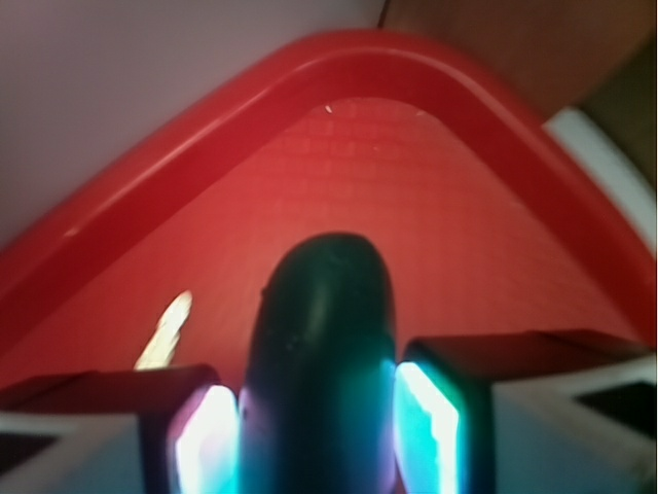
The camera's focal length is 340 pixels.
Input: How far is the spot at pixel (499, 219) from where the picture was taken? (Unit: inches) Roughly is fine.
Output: around 5 inches
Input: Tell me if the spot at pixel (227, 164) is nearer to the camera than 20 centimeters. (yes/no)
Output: yes
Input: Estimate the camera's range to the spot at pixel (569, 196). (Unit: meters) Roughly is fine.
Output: around 0.12 meters
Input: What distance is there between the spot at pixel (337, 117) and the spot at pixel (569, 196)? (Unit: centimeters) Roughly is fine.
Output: around 10 centimeters
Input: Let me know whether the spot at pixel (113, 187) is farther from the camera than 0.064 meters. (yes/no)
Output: yes
